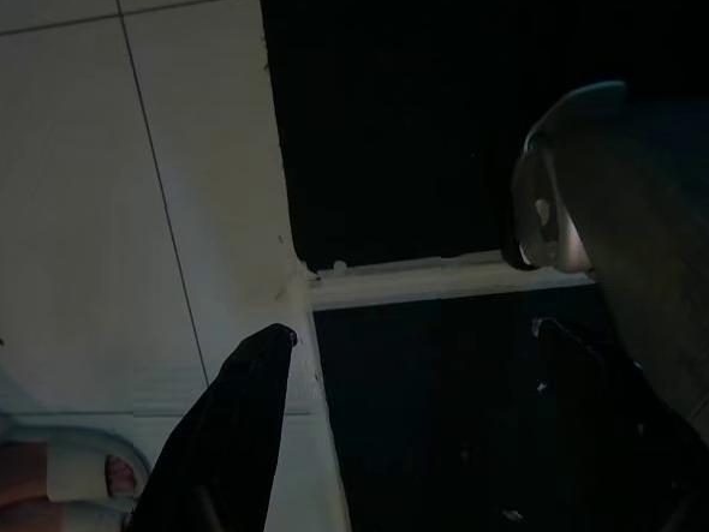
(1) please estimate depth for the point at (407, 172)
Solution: 23.4 inches, roughly.
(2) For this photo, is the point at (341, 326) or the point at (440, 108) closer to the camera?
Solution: That would be the point at (440, 108).
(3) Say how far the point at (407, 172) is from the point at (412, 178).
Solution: Approximately 0.4 inches.
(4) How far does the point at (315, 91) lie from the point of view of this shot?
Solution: Looks like 23.1 inches.
